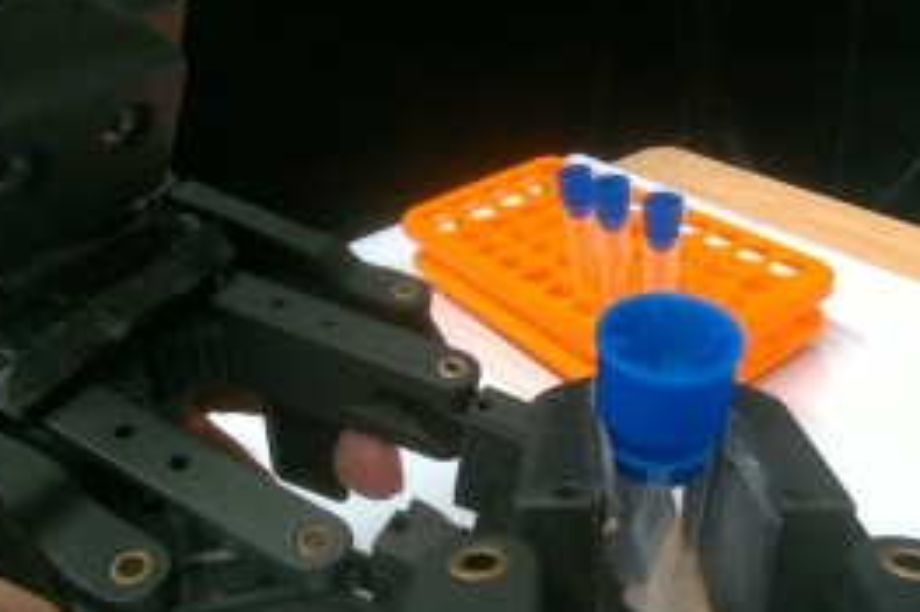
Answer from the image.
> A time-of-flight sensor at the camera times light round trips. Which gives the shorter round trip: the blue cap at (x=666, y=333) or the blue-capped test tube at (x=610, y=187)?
the blue cap
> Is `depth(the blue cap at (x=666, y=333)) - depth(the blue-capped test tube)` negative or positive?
negative
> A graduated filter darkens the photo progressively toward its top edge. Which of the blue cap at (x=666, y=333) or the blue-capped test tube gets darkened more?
the blue-capped test tube
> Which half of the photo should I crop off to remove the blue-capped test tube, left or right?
right
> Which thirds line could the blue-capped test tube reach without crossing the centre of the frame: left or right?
right
